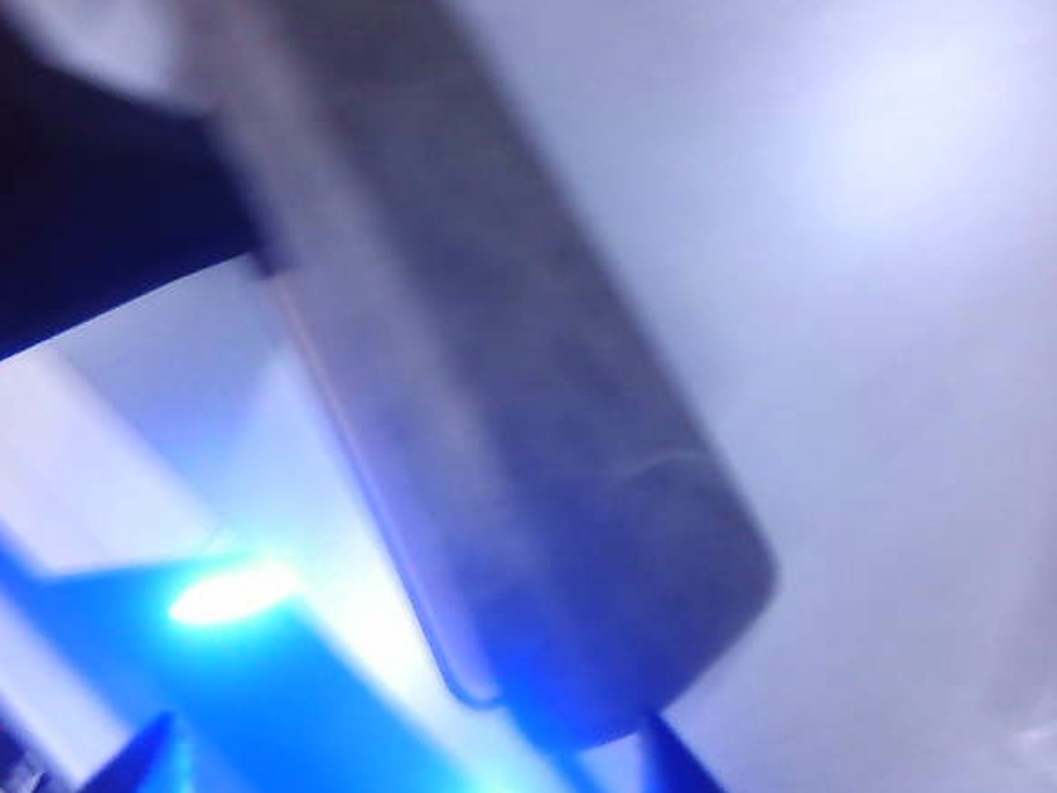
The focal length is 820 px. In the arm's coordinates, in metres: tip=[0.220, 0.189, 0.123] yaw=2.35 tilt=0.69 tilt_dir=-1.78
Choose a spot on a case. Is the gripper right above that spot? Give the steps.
Case: pixel (623, 562)
Where the gripper would land: (601, 587)
Error right in the image: about 0.003 m
Error up in the image: about 0.004 m
Image right, in the arm's axes = (cos(yaw), sin(yaw)) = (cos(2.35), sin(2.35)) = (-0.703, 0.711)
Image up, in the arm's axes = (-sin(yaw), cos(yaw)) = (-0.711, -0.703)
Move = error right * image right + error up * image up = 0.003 * (-0.703, 0.711) + 0.004 * (-0.711, -0.703) = (-0.005, -0.001) m
New position = tip + move = (0.220, 0.189) + (-0.005, -0.001) = (0.215, 0.188) m
Length of the move = sqrt((-0.005)^2 + (-0.001)^2) = 0.005 m
Lined up (within 0.02 m)? 0.005 < 0.02, so yes
